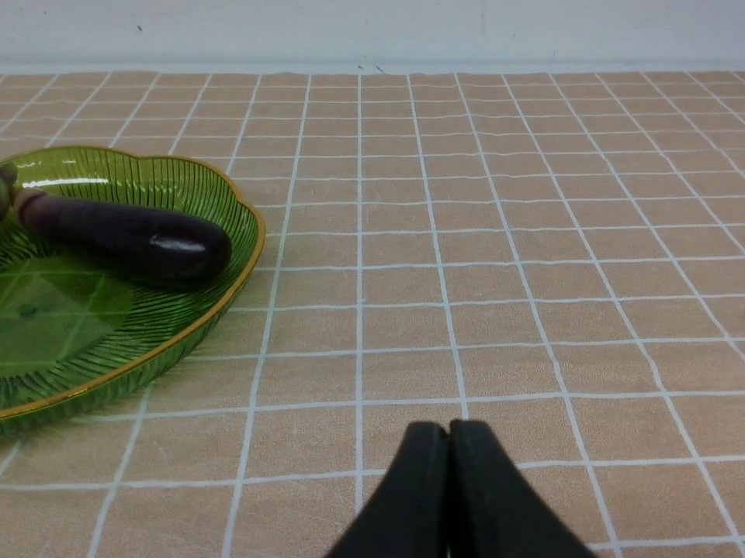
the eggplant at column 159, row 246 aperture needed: 4 centimeters
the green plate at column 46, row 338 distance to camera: 35 centimeters
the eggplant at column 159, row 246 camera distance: 36 centimeters
